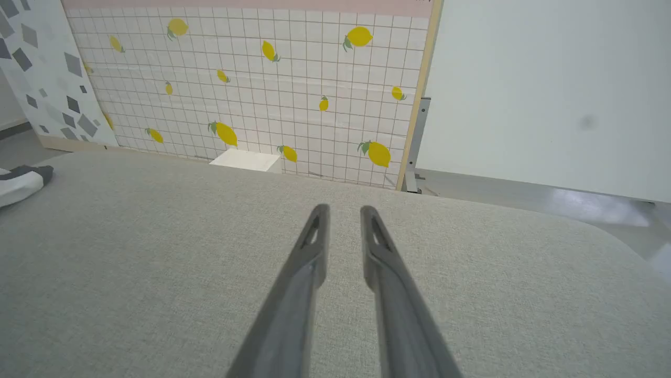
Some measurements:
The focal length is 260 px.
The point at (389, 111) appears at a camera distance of 0.819 m.
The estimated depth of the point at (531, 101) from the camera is 0.875 m.
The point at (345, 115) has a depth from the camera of 0.856 m.
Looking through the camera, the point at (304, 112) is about 0.884 m away.
